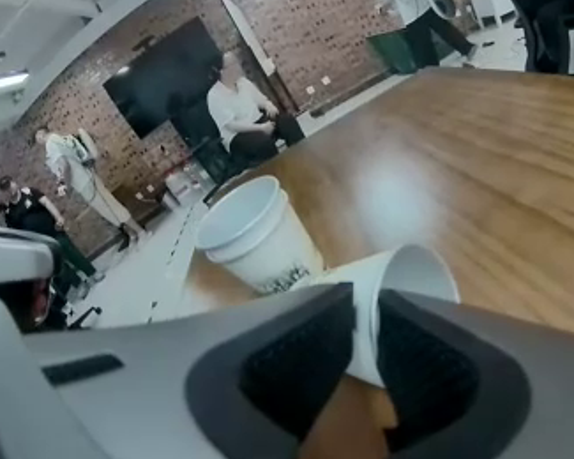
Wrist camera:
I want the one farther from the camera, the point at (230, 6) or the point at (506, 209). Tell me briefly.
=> The point at (230, 6), by depth.
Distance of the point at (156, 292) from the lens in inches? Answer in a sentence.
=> The camera is 90.7 in from the point at (156, 292).
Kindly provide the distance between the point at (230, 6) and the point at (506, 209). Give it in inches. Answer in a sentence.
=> That's roughly 104.4 in.
